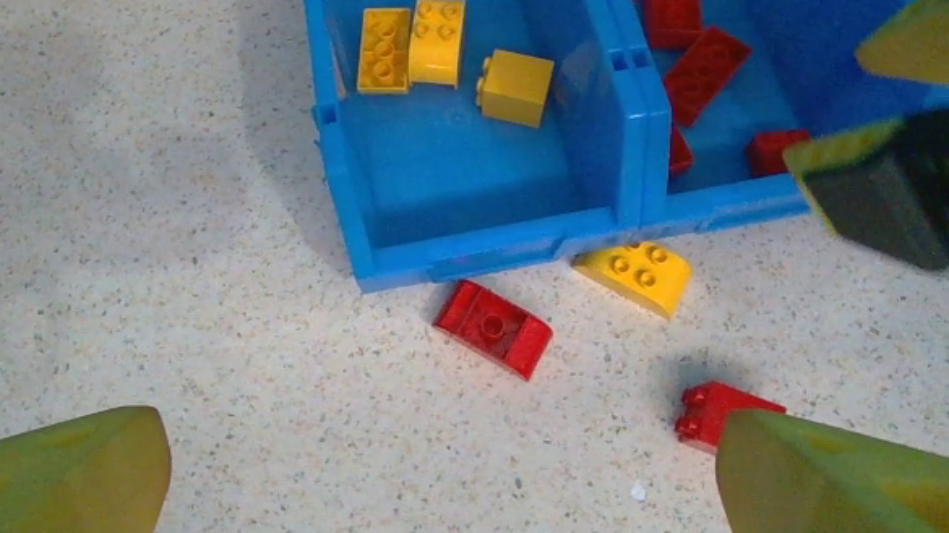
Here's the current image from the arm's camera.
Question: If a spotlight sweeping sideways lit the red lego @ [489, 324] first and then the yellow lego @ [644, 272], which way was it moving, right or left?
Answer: Right

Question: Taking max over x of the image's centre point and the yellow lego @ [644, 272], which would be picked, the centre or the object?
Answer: The object

